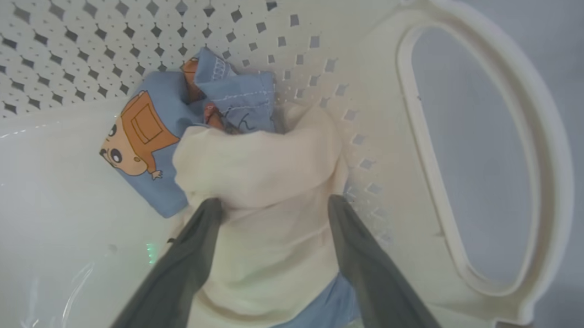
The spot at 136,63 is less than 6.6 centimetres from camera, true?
No
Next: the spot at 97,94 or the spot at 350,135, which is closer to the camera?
spot at 350,135
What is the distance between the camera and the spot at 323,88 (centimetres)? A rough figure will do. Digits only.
11
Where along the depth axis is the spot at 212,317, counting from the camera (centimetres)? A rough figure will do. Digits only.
11
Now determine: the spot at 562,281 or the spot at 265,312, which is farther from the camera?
spot at 562,281
